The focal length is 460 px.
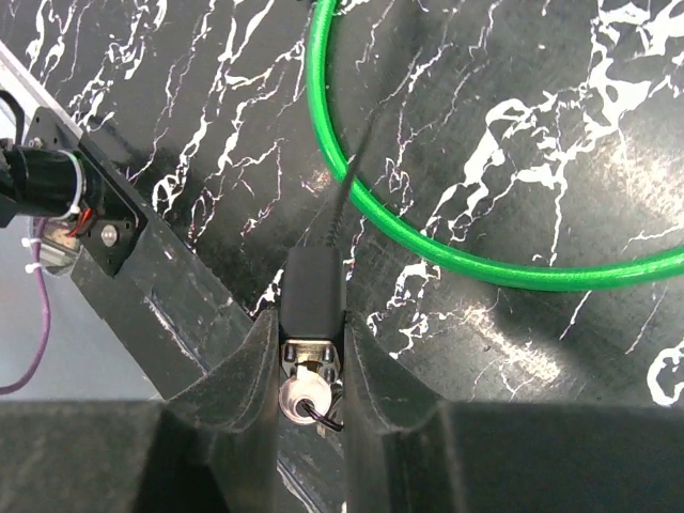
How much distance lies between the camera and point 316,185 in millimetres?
313

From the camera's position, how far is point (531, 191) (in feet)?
0.823

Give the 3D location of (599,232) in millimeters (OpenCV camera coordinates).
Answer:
(128, -12, 237)

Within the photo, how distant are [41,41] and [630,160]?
537 millimetres

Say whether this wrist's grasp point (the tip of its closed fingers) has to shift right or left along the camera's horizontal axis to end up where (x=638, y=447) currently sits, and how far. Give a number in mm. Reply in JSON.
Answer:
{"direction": "right", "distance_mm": 29}

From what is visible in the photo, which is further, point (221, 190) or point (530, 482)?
point (221, 190)

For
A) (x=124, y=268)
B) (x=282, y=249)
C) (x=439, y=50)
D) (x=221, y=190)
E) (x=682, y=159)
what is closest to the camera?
(x=682, y=159)

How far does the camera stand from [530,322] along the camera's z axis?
0.252 meters

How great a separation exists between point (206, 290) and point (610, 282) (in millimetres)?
275

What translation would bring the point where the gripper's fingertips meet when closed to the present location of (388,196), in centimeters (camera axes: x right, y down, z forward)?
(3.7, -5.8, 14.0)

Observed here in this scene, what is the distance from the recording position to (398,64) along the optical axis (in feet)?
0.931

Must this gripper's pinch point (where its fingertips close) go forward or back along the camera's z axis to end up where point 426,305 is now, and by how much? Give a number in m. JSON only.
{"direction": "forward", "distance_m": 0.130}

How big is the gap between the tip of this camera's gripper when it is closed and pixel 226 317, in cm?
22.4

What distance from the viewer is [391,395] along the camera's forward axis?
80 mm

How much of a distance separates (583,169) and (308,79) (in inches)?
6.77

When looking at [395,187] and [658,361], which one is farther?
[395,187]

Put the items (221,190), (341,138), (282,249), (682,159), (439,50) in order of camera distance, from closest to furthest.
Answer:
(682,159) → (439,50) → (341,138) → (282,249) → (221,190)

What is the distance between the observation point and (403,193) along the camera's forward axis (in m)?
0.284

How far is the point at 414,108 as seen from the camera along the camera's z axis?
0.280 m

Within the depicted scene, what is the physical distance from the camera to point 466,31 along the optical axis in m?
0.265

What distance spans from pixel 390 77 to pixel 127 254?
0.275 meters

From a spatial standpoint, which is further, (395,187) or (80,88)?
(80,88)

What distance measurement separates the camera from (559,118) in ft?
0.799

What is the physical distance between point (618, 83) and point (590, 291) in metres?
0.102

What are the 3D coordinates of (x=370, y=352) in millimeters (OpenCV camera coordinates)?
(6, 22, 106)

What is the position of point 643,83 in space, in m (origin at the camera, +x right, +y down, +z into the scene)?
(0.144, -0.082, 0.227)

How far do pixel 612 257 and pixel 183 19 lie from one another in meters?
0.350
